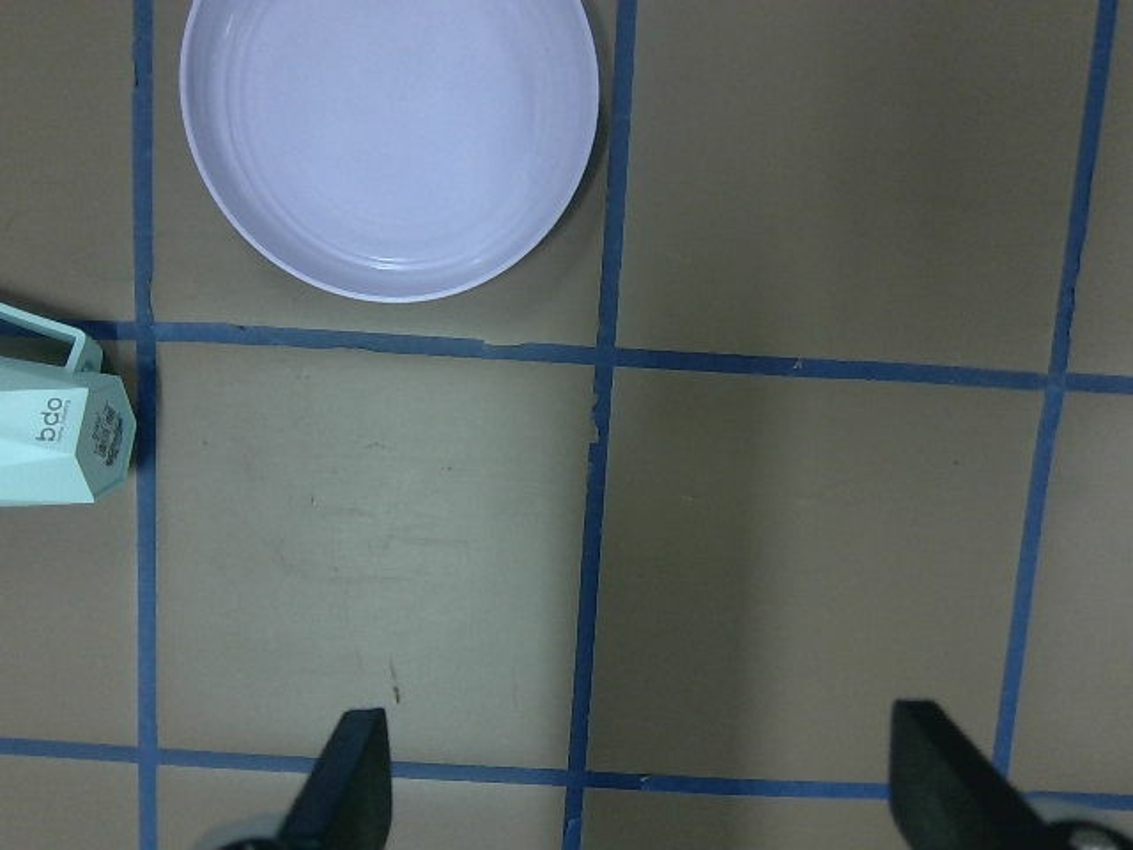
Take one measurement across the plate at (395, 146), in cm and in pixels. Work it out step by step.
Real size ≈ 19.4 cm
Edge pixels: (192, 150), (590, 150)
Size in pixels = 590 − 192 = 398 px
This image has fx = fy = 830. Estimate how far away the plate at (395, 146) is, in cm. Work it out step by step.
Distance = focal length × real size ÷ size in pixels = 830 × 19.4 ÷ 398 = 40.5 cm
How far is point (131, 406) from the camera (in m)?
0.444
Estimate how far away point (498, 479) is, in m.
0.453
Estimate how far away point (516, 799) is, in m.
0.484
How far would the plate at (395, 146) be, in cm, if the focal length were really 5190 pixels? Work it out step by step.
Distance = focal length × real size ÷ size in pixels = 5190 × 19.4 ÷ 398 = 253.0 cm
